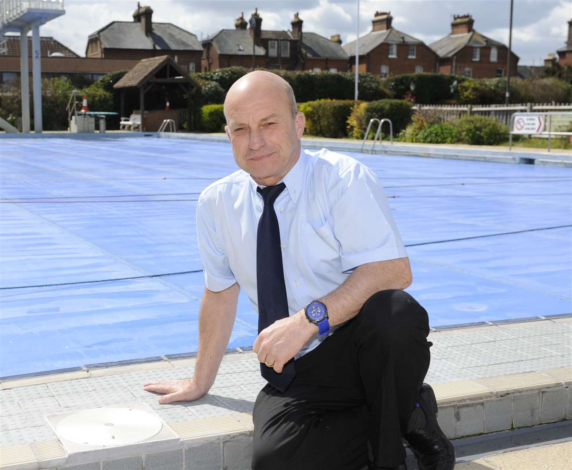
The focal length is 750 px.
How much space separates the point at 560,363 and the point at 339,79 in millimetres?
42974

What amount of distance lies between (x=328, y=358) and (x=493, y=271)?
13.3ft

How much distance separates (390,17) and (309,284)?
69.5 m

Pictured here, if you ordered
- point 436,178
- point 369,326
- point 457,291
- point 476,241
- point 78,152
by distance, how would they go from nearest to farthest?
point 369,326 < point 457,291 < point 476,241 < point 436,178 < point 78,152

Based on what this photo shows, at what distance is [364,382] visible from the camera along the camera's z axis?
95.5 inches

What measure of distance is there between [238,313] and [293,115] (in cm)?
265

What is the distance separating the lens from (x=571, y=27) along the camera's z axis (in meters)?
70.3

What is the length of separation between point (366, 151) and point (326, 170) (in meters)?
19.0

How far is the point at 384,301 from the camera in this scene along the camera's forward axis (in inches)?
93.9

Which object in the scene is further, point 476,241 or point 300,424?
point 476,241

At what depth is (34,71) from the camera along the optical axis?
105 ft

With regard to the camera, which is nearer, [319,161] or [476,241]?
[319,161]

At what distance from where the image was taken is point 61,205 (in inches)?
396

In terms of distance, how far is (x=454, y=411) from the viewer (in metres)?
3.04

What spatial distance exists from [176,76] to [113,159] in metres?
19.2

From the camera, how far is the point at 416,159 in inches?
753

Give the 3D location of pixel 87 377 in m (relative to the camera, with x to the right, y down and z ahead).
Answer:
(-0.87, 0.63, 3.31)

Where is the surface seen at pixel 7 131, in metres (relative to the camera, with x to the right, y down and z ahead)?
(-11.83, -4.39, 32.03)

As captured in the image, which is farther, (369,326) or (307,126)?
(307,126)

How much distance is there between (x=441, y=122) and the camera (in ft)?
85.9

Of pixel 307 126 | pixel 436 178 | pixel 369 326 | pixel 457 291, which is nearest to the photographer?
pixel 369 326

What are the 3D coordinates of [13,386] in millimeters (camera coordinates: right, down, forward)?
(-1148, 638, 3172)

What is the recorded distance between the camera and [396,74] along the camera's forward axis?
67312 mm
